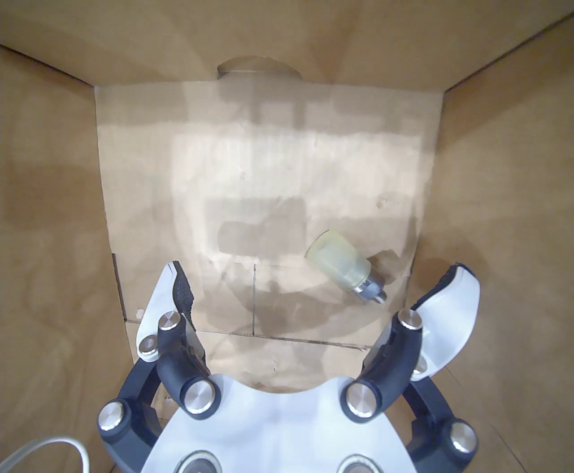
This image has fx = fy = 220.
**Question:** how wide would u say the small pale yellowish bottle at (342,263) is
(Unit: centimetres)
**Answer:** About 2.6cm.

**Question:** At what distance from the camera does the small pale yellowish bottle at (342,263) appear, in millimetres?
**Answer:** It's 143mm away.

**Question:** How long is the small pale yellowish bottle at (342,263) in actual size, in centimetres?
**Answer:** About 6.2cm, I think.

